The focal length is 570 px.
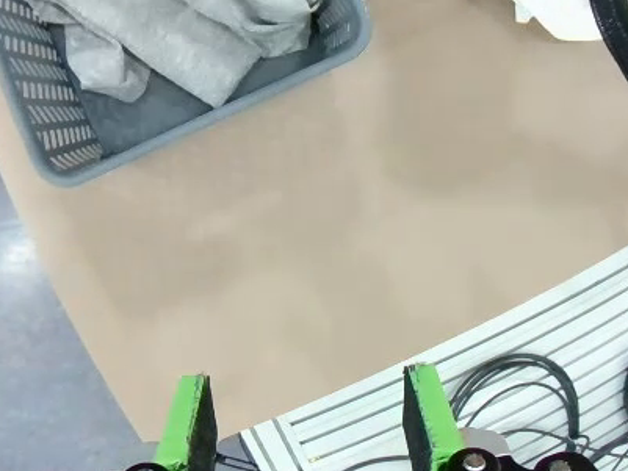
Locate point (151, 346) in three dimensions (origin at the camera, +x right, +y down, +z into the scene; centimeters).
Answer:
(-14.2, 9.8, 47.6)

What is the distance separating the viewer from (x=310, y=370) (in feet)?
1.618

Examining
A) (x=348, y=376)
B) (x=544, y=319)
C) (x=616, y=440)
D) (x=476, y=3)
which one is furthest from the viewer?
(x=616, y=440)

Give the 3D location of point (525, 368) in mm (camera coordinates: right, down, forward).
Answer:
(268, 170, 672)

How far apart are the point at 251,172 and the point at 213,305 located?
11.7cm

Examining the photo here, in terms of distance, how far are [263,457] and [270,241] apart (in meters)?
0.337

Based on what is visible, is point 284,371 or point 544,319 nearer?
point 284,371

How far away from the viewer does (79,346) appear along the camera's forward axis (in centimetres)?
136.4

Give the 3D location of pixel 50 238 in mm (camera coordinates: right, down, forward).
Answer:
(-225, 4, 449)

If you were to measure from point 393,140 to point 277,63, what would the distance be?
11.4 centimetres

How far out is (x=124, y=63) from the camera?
39.6 centimetres

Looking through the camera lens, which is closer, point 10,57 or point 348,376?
point 10,57

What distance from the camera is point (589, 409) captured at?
2.304 feet

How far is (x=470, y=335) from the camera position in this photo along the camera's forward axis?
657mm

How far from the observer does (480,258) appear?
1.603ft

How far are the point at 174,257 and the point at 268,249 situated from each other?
0.259ft

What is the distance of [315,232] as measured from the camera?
470 mm

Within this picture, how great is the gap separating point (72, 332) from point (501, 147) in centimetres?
122.7

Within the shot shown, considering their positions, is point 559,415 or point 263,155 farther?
point 559,415

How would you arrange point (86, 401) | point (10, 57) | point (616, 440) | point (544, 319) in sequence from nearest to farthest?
point (10, 57), point (544, 319), point (616, 440), point (86, 401)

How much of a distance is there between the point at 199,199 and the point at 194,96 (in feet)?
0.276

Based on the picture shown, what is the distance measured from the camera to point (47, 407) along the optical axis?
1.389m

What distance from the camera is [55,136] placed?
34.8 cm
